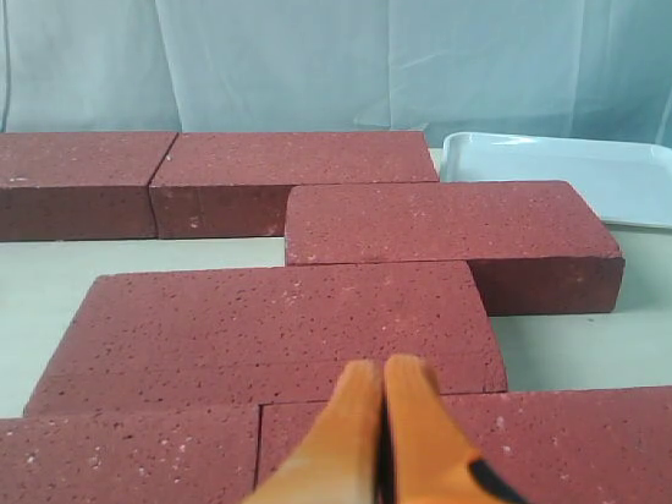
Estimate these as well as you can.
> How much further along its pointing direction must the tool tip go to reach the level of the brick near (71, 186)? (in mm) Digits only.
371
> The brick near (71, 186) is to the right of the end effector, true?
no
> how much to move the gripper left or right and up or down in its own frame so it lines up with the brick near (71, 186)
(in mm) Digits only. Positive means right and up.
(-248, -55)
